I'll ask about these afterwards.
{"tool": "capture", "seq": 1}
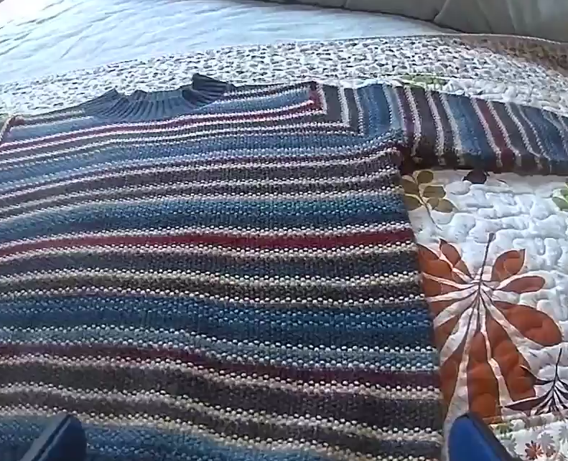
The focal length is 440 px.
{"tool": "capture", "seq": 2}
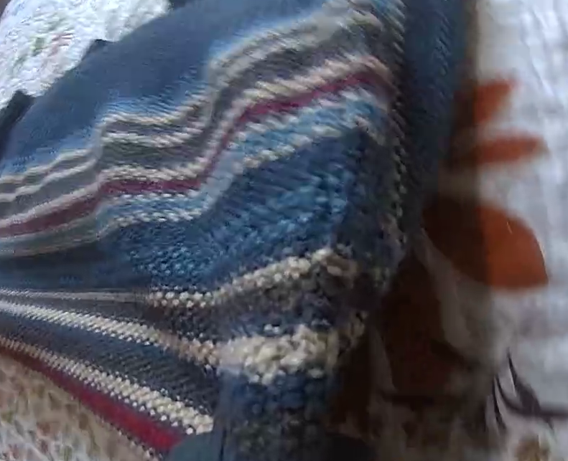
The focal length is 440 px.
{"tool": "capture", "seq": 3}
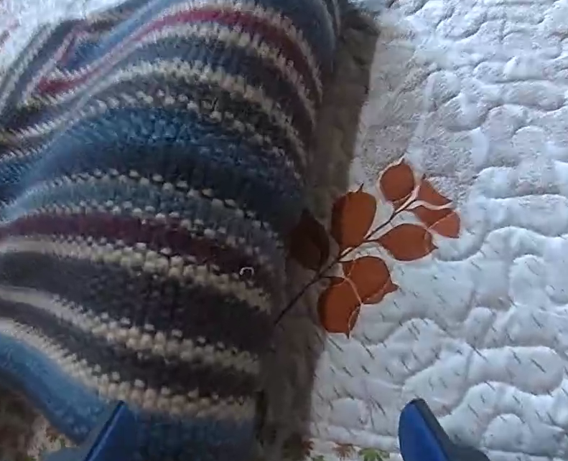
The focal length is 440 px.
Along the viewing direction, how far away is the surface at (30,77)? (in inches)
10.0 in
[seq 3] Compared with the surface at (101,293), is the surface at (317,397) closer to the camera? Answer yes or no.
no
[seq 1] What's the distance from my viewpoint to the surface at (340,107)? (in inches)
19.5 in
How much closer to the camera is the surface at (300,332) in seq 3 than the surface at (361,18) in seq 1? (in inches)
24.5 in
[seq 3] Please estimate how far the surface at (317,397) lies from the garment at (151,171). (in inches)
4.4 in
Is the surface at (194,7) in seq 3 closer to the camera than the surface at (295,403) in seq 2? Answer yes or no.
no
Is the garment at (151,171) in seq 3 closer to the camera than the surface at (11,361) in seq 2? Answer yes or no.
yes
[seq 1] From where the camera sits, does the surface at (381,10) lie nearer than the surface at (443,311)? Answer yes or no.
no
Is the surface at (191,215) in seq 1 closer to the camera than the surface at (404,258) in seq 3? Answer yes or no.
no
